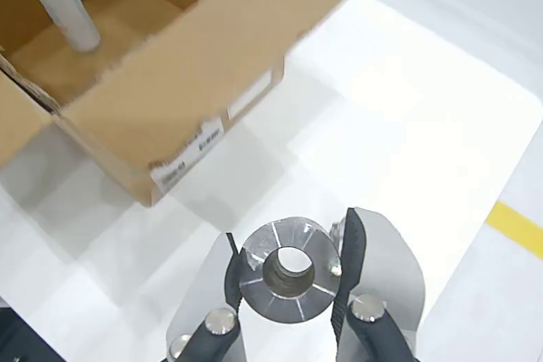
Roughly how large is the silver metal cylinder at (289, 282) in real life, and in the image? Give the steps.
Physical size: about 3.5 cm
Edge pixels: (289, 217), (289, 323)
Size in the image = 323 - 217 = 106 px
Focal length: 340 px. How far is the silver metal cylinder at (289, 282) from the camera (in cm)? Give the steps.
Depth = focal length * physical size / size in the image = 340 * 3.5 / 106 = 11.2 cm
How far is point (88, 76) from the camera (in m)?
0.414
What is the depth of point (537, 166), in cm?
115.0
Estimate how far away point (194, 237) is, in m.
0.361
